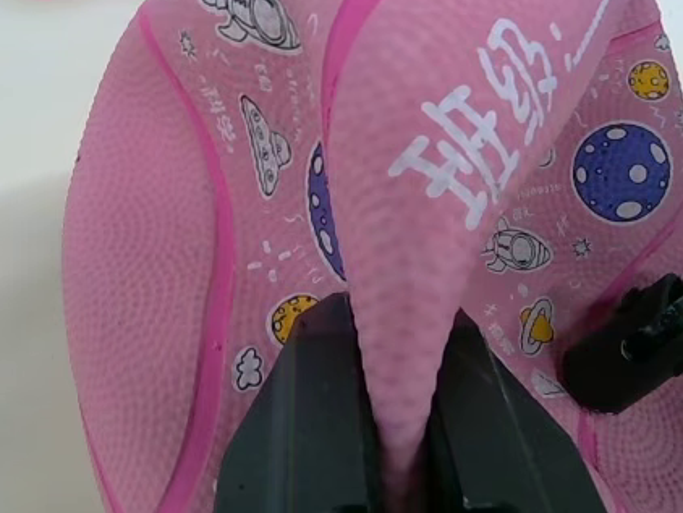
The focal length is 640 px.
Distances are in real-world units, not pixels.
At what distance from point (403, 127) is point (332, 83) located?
0.48 inches

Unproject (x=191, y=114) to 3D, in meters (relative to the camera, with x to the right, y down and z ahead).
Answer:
(-0.030, -0.028, 0.127)

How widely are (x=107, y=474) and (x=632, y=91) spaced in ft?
0.446

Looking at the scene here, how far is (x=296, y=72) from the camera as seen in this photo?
10.8cm

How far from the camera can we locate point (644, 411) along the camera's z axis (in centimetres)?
14.4

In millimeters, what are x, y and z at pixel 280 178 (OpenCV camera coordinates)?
(-11, -14, 119)

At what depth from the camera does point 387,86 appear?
0.068 m

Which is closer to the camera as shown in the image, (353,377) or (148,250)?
(353,377)

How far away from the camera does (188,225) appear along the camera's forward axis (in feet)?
0.408

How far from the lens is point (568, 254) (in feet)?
0.499

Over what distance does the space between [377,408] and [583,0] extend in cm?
6.5

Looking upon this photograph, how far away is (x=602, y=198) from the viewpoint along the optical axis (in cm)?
14.9

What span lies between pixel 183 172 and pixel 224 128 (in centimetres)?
1.2

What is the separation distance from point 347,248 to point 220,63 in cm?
6.6

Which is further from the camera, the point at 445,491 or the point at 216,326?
the point at 216,326

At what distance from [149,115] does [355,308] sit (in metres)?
0.082

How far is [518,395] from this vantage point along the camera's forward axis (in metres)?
0.068

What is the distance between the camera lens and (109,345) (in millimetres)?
121

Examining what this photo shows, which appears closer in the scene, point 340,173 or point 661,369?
point 340,173

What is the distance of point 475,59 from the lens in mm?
72

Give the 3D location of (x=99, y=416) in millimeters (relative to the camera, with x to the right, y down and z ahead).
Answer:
(-45, 30, 118)
